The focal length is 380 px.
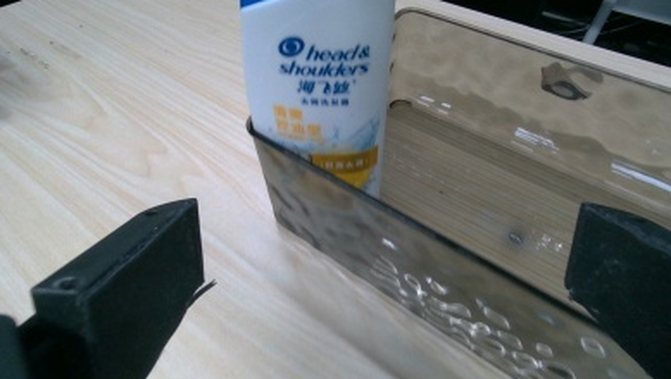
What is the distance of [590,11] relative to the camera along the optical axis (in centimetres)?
170.0

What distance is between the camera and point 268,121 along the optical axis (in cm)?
16.2

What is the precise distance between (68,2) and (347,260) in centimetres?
45.6

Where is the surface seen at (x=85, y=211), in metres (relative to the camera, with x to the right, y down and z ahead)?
(-0.160, 0.014, 0.243)

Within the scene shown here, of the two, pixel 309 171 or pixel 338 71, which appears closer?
pixel 338 71

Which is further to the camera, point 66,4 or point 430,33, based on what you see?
point 66,4

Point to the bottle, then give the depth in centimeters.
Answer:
(316, 71), 13.5 centimeters

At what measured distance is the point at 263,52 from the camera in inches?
5.27

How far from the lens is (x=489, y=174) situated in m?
0.253

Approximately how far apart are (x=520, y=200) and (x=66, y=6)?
503mm

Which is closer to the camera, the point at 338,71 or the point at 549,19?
the point at 338,71

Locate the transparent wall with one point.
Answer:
(430, 260)

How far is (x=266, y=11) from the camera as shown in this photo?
121 millimetres

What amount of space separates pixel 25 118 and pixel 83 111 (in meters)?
0.044

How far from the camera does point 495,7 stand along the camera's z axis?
1408mm

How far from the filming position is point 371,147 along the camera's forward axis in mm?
169

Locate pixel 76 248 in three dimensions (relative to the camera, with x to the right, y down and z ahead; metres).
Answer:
(-0.153, 0.035, 0.226)

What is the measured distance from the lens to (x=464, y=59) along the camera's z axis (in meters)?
0.249

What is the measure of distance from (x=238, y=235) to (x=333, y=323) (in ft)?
0.258
